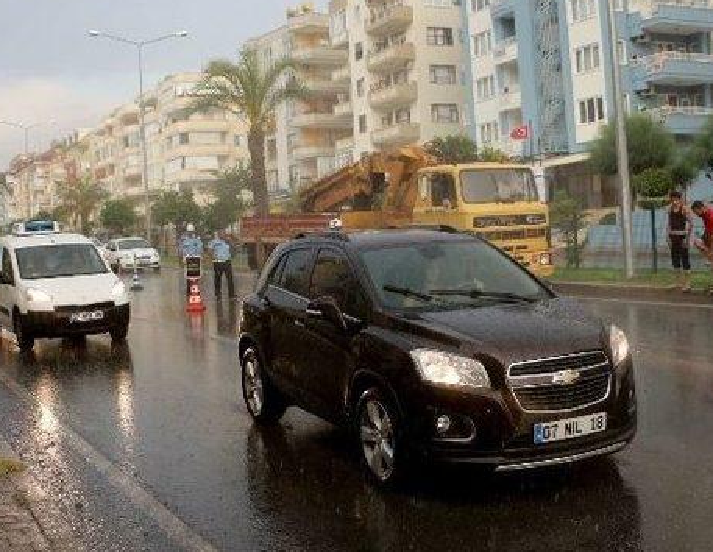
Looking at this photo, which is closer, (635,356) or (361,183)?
(635,356)

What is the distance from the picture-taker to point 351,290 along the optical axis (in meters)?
6.84

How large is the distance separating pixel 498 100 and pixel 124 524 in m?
51.7

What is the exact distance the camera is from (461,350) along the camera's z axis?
5767 millimetres

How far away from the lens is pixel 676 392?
8943 millimetres

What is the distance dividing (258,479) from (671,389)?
4313 millimetres

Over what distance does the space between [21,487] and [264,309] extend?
99.5 inches

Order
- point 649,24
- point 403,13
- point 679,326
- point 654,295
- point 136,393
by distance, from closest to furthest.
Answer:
point 136,393
point 679,326
point 654,295
point 649,24
point 403,13

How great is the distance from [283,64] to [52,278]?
27.6m

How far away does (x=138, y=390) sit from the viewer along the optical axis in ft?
34.3

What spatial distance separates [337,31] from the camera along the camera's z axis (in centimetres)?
7066

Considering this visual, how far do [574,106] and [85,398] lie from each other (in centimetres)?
4309

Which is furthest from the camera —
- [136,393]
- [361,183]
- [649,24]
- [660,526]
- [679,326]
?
[649,24]

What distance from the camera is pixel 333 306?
6637mm

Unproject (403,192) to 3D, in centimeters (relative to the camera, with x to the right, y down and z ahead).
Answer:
(114, -203, 2385)

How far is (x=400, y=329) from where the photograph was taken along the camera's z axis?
242 inches

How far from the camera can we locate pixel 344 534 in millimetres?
5394

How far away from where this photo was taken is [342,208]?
94.8 ft

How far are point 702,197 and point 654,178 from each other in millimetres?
10058

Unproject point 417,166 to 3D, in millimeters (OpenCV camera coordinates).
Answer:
(1500, -2720, 24206)

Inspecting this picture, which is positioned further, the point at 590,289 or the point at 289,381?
the point at 590,289

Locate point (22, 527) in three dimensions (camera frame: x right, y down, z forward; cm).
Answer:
(-189, 143, 551)
